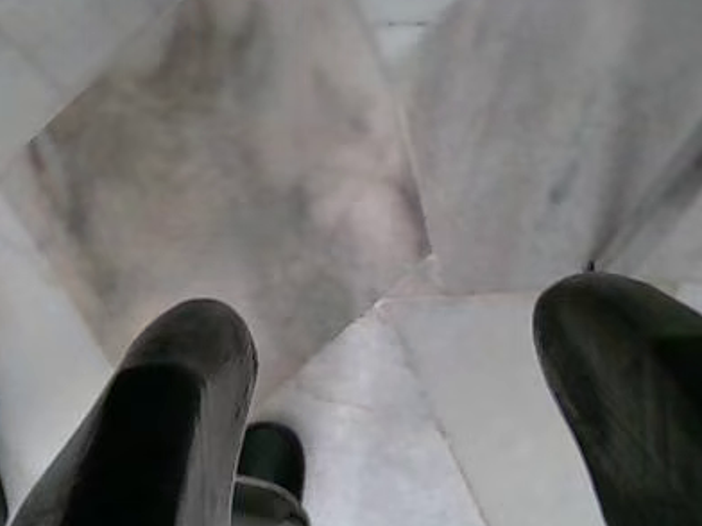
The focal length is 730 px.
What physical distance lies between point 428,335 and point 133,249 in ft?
0.897

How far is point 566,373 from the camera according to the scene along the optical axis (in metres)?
0.093

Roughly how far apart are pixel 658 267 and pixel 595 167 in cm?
10.2

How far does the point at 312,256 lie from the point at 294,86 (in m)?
0.151

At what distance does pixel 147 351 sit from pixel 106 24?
627mm

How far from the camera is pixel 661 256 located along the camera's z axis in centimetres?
65.5

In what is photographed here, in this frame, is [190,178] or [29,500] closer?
[29,500]

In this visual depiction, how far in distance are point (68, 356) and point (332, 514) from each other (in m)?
0.277

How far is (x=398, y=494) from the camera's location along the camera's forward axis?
0.645 metres

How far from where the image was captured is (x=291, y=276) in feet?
2.096

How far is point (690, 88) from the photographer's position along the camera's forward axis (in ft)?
2.155

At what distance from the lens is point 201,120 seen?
2.080 feet

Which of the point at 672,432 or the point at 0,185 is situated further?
the point at 0,185

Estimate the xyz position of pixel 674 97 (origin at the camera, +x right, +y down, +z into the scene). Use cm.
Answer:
(27.6, -14.2, 65.6)

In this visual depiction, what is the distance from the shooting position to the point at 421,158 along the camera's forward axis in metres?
0.645

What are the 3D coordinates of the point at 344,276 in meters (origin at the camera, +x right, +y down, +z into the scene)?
(-0.007, 0.012, 0.641)

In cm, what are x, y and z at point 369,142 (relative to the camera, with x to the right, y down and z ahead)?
(1.5, -10.6, 64.3)

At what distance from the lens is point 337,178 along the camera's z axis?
2.103ft

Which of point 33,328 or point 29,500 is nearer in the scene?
point 29,500

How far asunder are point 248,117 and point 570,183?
28.7 cm

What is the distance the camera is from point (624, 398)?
8.0 centimetres
